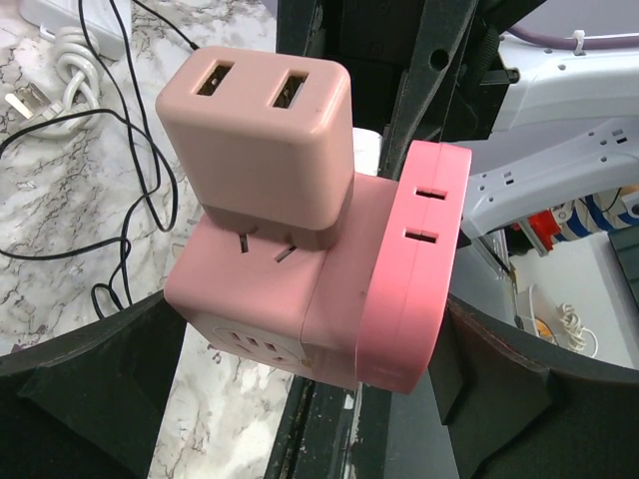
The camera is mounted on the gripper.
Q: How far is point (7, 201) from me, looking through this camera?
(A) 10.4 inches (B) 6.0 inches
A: A
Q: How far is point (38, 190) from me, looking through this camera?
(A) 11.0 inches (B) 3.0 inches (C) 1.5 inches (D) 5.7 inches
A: A
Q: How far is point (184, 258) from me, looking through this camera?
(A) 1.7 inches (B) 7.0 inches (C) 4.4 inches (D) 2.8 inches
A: C
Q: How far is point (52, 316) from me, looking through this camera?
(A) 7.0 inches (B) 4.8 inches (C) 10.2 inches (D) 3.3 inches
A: C
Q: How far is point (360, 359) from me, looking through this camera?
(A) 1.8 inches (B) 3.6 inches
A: B
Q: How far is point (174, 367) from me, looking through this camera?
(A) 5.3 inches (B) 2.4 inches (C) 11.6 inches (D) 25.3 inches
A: A
